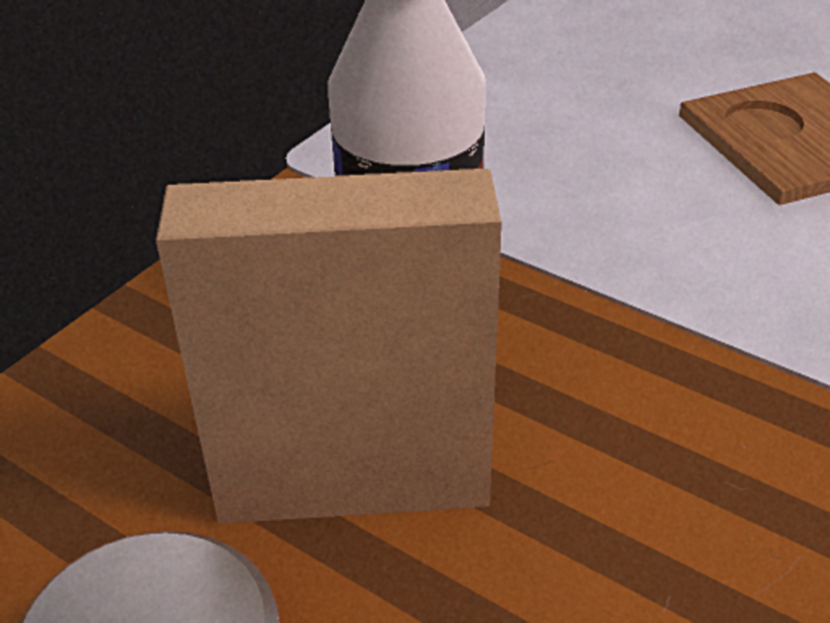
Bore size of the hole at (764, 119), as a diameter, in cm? 4
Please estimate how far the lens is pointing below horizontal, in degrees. 41
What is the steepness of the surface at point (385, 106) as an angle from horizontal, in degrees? 64
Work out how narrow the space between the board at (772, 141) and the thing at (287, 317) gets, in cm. 23
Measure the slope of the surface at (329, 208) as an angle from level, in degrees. 0
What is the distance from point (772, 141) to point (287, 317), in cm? 35
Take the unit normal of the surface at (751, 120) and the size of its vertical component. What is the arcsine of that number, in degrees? 90
